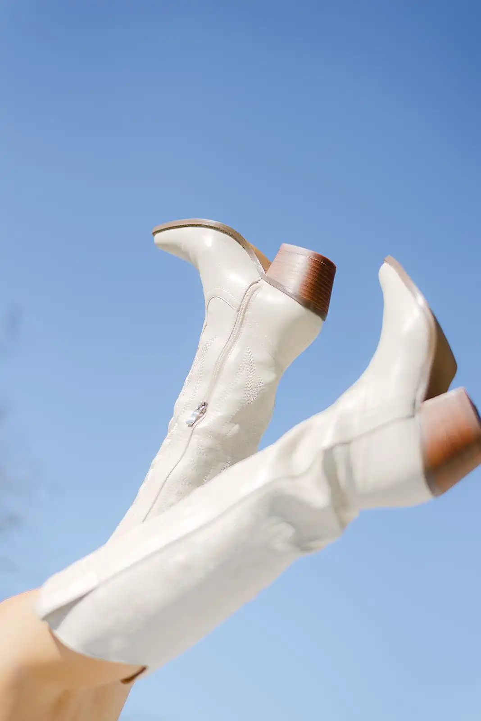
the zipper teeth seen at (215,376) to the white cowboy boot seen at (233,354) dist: 3 centimetres
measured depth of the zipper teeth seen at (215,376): 127 centimetres
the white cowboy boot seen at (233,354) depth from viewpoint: 127 centimetres
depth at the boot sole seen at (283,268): 125 centimetres
